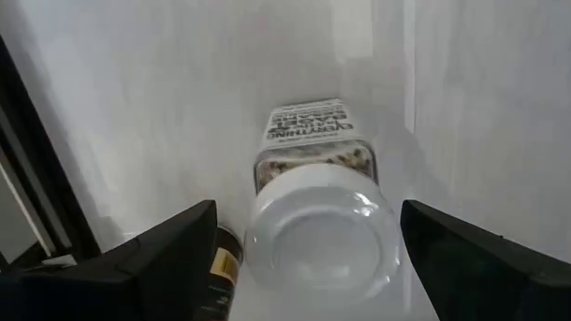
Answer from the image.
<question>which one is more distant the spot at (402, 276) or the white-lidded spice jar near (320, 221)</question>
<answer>The spot at (402, 276)</answer>
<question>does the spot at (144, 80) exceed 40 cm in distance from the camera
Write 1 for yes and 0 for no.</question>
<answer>0</answer>
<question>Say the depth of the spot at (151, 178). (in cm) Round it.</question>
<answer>Around 20 cm</answer>
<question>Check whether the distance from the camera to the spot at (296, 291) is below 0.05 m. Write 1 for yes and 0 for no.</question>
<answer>0</answer>
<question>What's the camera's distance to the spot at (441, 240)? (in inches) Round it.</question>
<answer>Around 3 in</answer>
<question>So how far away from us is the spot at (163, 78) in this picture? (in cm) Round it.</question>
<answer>Around 18 cm</answer>
